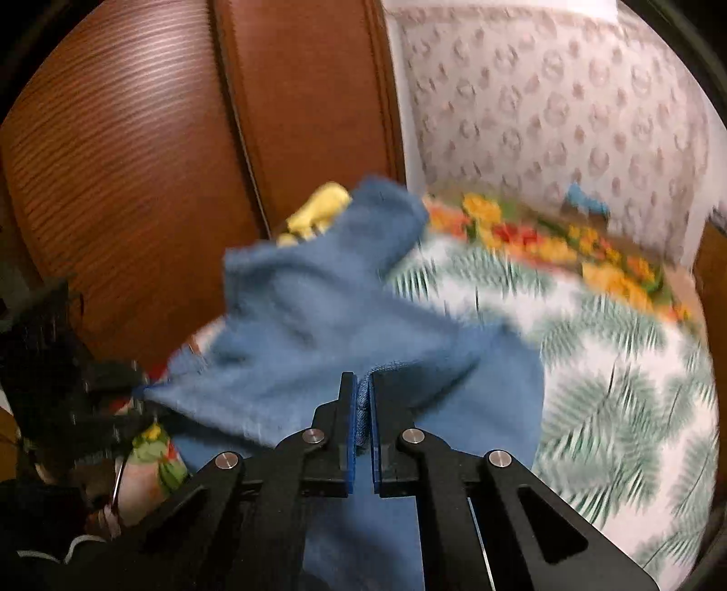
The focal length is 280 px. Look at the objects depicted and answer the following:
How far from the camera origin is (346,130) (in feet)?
2.773

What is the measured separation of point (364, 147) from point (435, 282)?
0.813 metres

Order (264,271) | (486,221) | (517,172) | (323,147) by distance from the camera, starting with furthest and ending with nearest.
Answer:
1. (517,172)
2. (486,221)
3. (323,147)
4. (264,271)

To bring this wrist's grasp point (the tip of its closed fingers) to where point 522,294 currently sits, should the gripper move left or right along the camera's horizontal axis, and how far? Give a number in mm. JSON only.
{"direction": "right", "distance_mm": 215}

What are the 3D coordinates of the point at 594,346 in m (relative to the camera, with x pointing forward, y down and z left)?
(0.253, 0.045, -0.281)

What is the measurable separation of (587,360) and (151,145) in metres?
0.866

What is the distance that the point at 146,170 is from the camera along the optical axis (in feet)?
1.421

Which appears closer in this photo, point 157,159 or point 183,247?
point 157,159

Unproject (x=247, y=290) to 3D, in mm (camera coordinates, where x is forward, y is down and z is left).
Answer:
(310, -22, 134)

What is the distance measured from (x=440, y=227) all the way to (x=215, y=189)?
86.0 cm

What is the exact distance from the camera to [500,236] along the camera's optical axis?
1036 mm

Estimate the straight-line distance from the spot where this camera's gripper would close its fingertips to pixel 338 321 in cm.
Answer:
16.9

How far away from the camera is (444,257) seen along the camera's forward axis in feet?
1.369

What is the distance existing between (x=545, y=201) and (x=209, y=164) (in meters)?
1.955

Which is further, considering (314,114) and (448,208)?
(448,208)

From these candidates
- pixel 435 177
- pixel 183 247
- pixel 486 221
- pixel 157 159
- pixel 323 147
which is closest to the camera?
pixel 157 159

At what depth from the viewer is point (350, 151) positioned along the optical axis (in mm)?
897

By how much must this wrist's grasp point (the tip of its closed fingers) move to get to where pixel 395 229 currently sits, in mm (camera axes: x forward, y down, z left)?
(285, -157, -49)

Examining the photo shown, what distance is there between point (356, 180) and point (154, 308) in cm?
80.3

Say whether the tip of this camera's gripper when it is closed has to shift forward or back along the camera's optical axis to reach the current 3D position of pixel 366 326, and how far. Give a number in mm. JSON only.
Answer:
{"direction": "forward", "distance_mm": 161}

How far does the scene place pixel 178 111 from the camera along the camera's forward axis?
0.426 metres

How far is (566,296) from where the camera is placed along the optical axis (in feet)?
1.050

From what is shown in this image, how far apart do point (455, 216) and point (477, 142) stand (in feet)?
3.131

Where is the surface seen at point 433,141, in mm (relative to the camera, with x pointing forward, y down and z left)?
(1813, -1270, -537)

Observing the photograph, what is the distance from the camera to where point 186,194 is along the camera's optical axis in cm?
54.0

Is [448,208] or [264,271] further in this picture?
[448,208]

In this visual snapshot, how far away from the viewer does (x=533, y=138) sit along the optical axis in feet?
4.371
